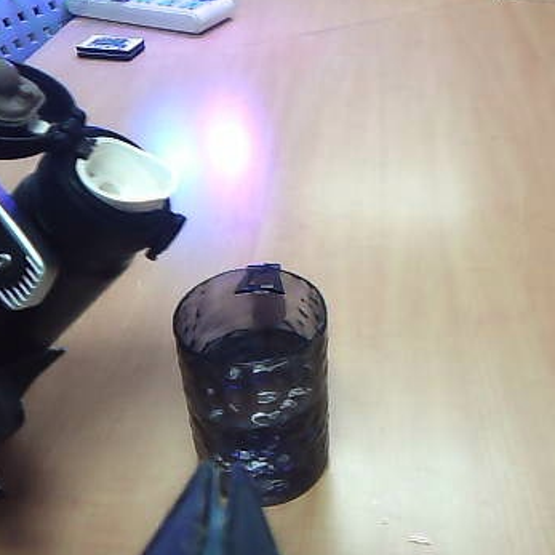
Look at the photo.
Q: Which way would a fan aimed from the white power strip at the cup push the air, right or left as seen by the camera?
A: right
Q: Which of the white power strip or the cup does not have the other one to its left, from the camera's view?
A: the white power strip
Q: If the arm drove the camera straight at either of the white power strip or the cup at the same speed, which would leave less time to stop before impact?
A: the cup
